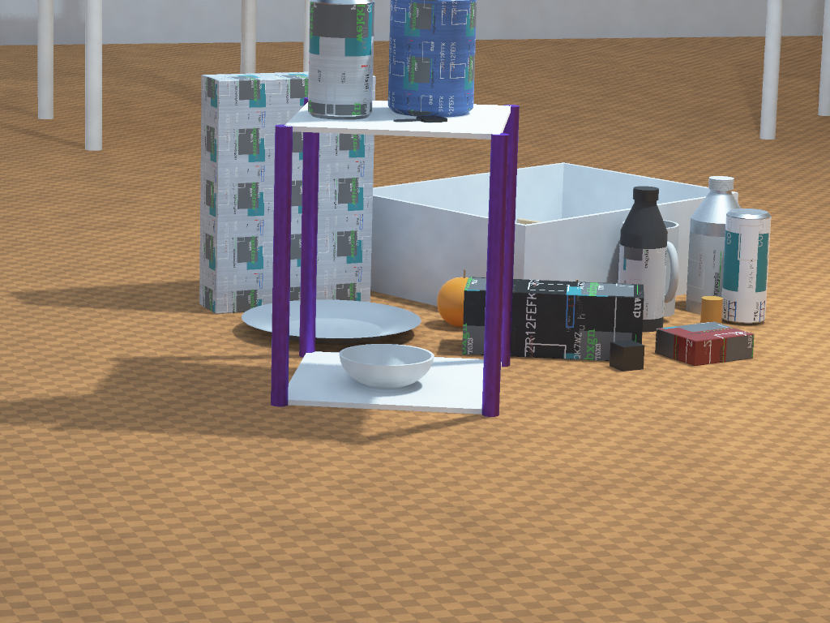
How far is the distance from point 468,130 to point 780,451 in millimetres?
443

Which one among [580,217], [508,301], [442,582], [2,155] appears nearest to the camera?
[442,582]

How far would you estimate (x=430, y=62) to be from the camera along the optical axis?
8.502 ft

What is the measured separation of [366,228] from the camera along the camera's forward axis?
305.3cm

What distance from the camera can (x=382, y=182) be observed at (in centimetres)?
397.5

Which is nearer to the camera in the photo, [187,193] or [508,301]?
[508,301]

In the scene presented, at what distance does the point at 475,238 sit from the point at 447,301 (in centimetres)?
11.1

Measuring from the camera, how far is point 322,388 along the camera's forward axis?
262.9cm

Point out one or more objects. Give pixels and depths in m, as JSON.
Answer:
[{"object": "cylinder", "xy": [712, 309], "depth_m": 2.982}, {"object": "bottle", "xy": [645, 254], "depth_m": 2.940}]

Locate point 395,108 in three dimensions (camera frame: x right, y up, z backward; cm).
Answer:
(-2.1, 21.1, -262.1)

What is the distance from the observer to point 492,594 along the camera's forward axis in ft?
6.58

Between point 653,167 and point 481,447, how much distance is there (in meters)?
1.83

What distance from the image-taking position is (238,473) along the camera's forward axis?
232.5 centimetres

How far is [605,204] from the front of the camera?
11.090ft

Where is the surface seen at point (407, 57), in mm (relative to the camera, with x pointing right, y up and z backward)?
(-8, 262, -2599)

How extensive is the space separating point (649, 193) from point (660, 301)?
128 mm

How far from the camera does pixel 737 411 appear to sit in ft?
8.54

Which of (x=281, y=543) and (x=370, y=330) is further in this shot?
(x=370, y=330)
